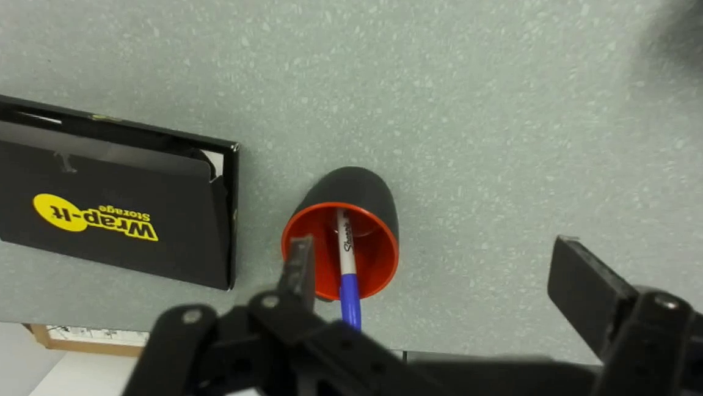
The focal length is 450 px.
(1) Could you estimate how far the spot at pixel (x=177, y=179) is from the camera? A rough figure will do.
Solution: 14 inches or so.
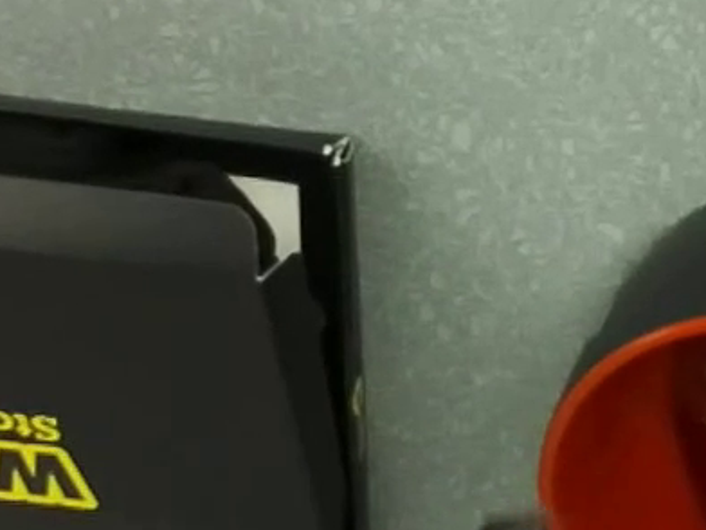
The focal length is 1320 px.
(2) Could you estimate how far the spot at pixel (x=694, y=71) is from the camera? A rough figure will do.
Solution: 12 inches or so.
